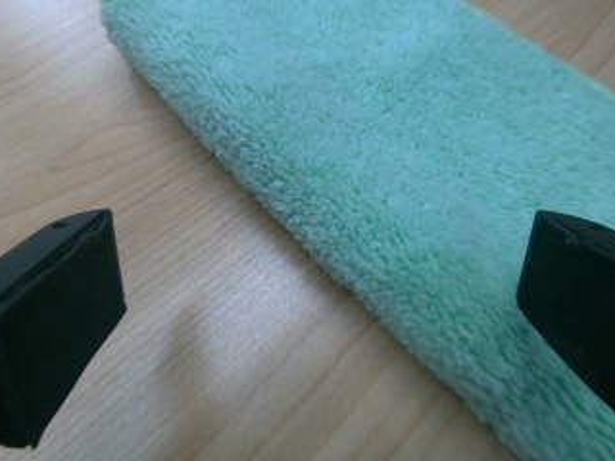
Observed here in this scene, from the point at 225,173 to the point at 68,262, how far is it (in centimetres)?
8.2

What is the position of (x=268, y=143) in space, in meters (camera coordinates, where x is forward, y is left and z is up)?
(0.126, 0.012, 0.026)

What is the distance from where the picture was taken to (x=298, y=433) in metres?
0.112

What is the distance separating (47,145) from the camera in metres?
0.148

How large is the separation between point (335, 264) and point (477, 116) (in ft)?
0.246

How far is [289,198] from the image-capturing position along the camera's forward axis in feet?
0.390

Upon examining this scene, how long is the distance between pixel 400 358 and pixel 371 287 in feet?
0.095

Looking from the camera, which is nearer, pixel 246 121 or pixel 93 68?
pixel 246 121

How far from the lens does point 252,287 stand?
0.129m

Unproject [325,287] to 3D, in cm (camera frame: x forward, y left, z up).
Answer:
(12.9, -0.6, -1.8)

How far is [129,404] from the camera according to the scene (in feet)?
0.372

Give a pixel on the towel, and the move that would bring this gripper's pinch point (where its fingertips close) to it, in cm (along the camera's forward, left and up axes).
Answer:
(425, 164), offset (1.6, -2.9, 2.2)

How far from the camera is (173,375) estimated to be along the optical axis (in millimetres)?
117

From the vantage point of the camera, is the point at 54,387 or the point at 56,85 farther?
the point at 56,85

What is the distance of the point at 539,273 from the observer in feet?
0.288

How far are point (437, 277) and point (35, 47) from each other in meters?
0.181

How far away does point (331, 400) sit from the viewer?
11.6 cm

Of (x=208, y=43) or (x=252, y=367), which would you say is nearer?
(x=252, y=367)
